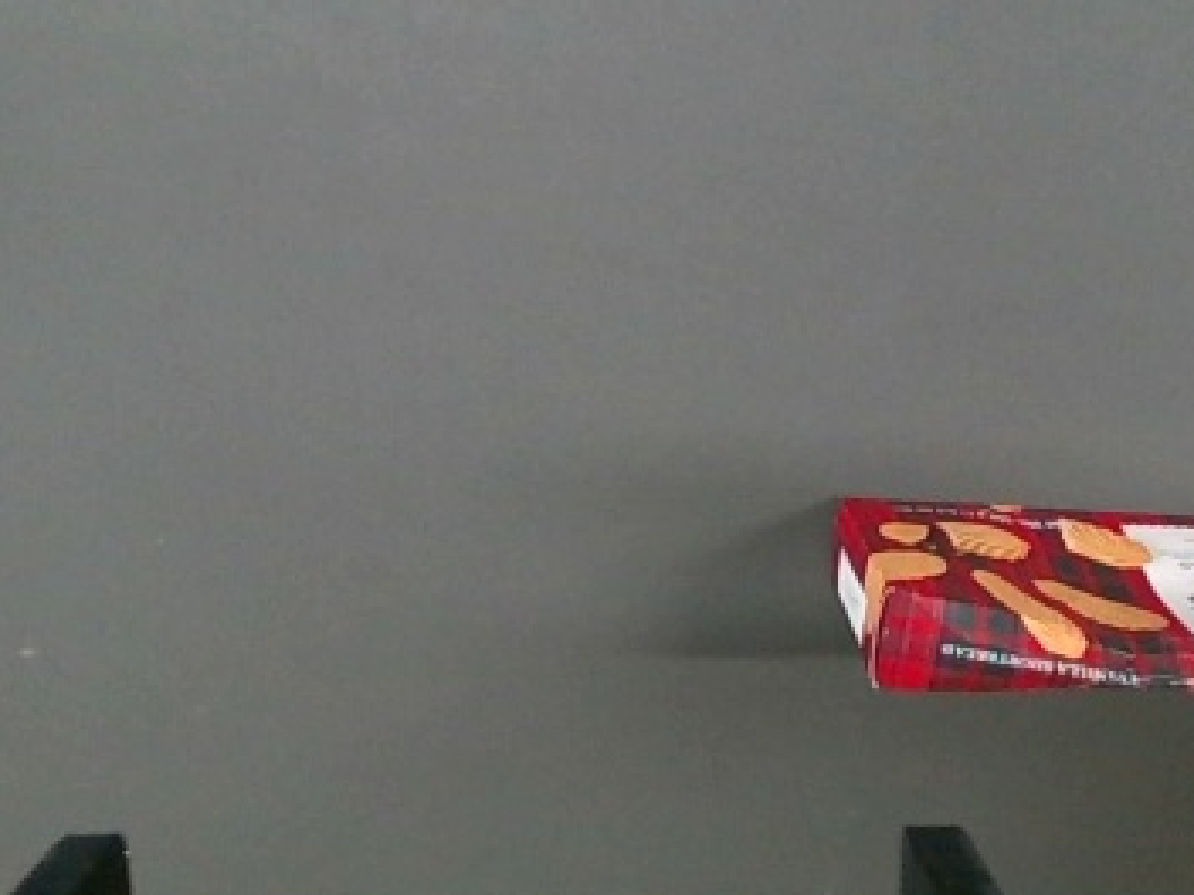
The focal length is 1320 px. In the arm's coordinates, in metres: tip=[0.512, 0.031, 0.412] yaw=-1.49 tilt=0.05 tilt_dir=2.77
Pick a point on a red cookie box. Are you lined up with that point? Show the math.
Red cookie box: at (1134, 611)
Spot straight below the gripper: (591, 340)
Error right in the image ≈ 0.211 m
Error up in the image ≈ -0.096 m
Image right, in the arm's axes = (cos(yaw), sin(yaw)) = (cos(-1.49), sin(-1.49)) = (0.081, -0.997)
Image up, in the arm's axes = (-sin(yaw), cos(yaw)) = (0.997, 0.081)
Move = error right × image right + error up × image up = 0.211 × (0.081, -0.997) + (-0.096) × (0.997, 0.081) = (-0.079, -0.218) m
Goal = tip + move = (0.512, 0.031) + (-0.079, -0.218) = (0.433, -0.187) m
Distance to move = √((-0.079)² + (-0.218)²) = 0.232 m
Lined up (within 0.02 m)? 0.232 ≥ 0.02, so no
